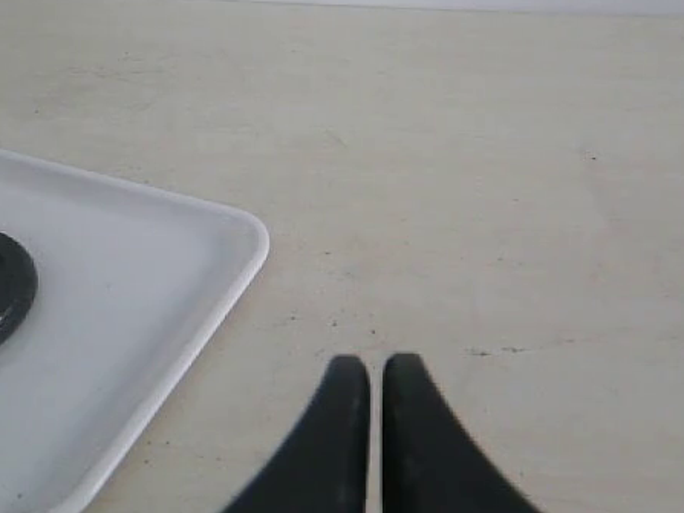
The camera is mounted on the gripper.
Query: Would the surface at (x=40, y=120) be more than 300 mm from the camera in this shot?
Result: yes
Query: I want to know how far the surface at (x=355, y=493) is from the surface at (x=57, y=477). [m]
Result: roughly 0.254 m
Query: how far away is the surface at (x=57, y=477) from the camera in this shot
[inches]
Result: roughly 11.9 in
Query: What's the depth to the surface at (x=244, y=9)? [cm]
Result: roughly 65.0 cm
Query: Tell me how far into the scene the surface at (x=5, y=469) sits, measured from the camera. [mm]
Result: roughly 305 mm
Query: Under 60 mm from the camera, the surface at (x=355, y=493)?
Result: no
